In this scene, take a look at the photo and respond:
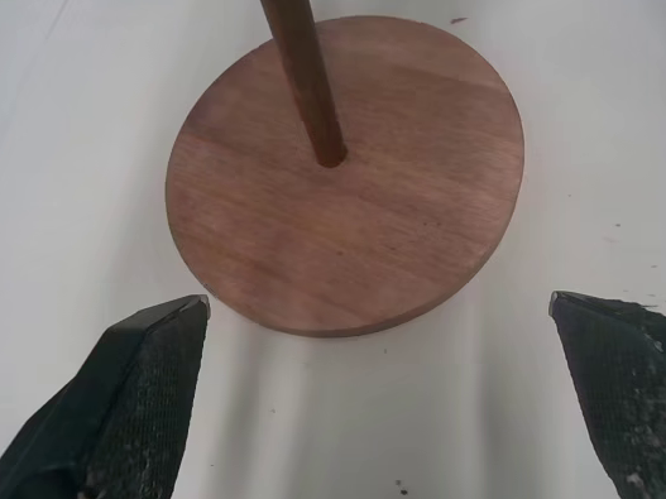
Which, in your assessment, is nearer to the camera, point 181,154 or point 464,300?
point 464,300

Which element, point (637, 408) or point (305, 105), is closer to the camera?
point (637, 408)

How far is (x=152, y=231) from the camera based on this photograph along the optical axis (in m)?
0.215

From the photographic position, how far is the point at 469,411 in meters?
0.159

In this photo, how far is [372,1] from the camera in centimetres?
23.6

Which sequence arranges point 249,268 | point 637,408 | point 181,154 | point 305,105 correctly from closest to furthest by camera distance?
point 637,408
point 305,105
point 249,268
point 181,154

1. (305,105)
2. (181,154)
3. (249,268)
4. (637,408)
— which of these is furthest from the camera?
(181,154)

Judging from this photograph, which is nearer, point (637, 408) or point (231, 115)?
point (637, 408)

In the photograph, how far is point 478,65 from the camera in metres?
0.197

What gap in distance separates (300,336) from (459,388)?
5.8cm

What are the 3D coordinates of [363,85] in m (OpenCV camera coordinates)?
(0.012, -0.067, 0.204)

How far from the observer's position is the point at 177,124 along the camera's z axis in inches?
9.30

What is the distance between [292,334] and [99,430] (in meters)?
0.121

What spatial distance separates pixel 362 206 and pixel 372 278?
0.028m

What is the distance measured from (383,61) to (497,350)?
124 millimetres

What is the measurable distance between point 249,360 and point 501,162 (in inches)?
4.56

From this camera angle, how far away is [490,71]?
7.64 inches

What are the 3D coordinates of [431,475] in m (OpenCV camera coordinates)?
(0.031, 0.071, 0.153)

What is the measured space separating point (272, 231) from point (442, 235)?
0.062 metres

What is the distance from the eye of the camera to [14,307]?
0.216 meters

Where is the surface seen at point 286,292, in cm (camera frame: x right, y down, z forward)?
(-1.6, 1.5, 17.7)

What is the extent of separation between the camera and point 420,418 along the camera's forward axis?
16.1 centimetres

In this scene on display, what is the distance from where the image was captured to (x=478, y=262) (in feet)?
0.546
